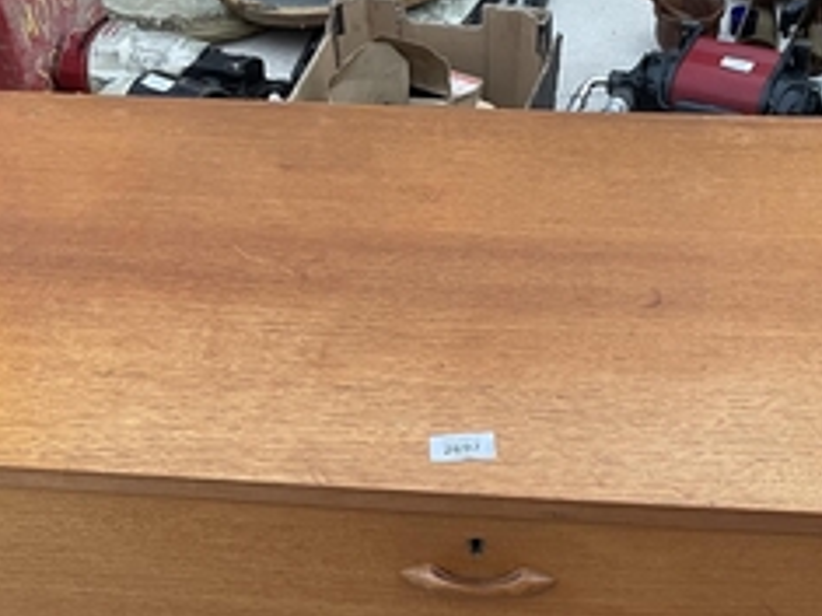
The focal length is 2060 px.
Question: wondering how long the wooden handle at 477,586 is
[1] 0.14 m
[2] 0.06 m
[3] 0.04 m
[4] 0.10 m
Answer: 4

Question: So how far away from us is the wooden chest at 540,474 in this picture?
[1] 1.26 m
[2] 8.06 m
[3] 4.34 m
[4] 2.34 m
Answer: 1

